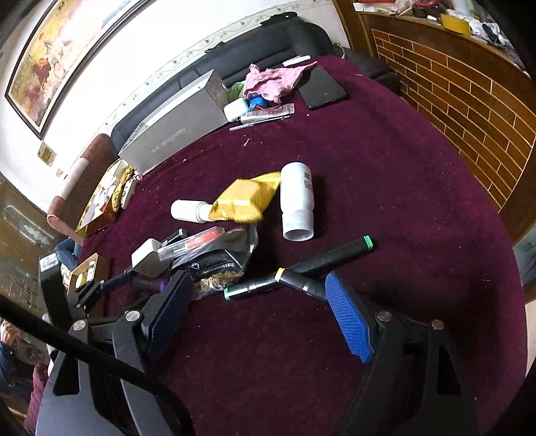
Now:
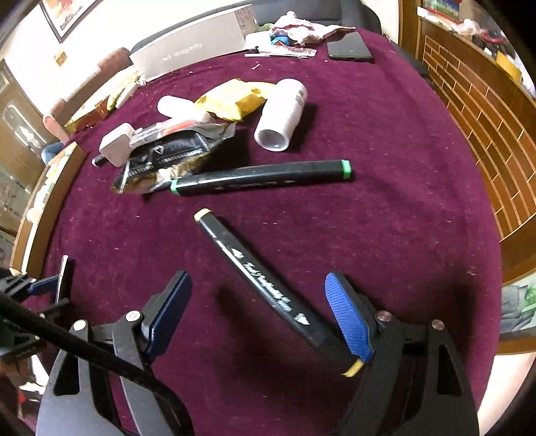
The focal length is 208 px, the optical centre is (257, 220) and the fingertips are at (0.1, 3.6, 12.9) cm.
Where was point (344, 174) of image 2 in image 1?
[369, 248]
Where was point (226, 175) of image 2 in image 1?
[271, 279]
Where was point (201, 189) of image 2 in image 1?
[252, 293]
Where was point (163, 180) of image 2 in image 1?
[208, 288]
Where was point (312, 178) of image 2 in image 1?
[343, 260]
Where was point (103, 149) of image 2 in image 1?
[136, 266]
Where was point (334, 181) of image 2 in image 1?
[361, 255]
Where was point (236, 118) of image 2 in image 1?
[255, 216]
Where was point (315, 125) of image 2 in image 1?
[327, 200]
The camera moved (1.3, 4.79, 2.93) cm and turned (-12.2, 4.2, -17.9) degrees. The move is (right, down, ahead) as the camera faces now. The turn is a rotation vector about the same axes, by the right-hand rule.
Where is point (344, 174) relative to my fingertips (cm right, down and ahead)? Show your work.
Same point in image 1: (369, 248)
Lens distortion: too large to triangulate
Depth ≈ 13.8 cm
Right of the camera ≈ 6.3 cm
Down from the camera ≈ -3.4 cm
From the fingertips = (right, down, depth) - fingertips = (6.3, -3.4, 13.8) - (0.1, 3.6, 12.9) = (6.2, -7.0, 0.9) cm
Would the fingertips close on that exact spot? no
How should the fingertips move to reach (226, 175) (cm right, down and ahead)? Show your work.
Same point in image 1: (271, 279)
Lens distortion: small
Corrected for the turn = (271, 279) rotated by (12.2, -4.2, 17.9) degrees = (244, 233)
Shift in y = 233 - 175 = 58 px
Pixels from centre = 233 - 220 = 13 px
Depth = (focal length · move down - pixels from centre · move ahead) / shift = (208 · 4.79 - 13 · 2.93) / 58 = (996.32 - 38.09) / 58 = 958.23 / 58 = 16.5 cm
Right of the camera = (x - centre x) · depth / focal length = (226 - 257) · 16.5 / 208 = -2.5 cm
Down from the camera = (y - centre y) · depth / focal length = (175 - 220) · 16.5 / 208 = -3.6 cm
From the fingertips = (right, down, depth) - fingertips = (-2.5, -3.6, 16.5) - (0.1, 3.6, 12.9) = (-2.6, -7.2, 3.6) cm
Would the fingertips close on that exact spot? no
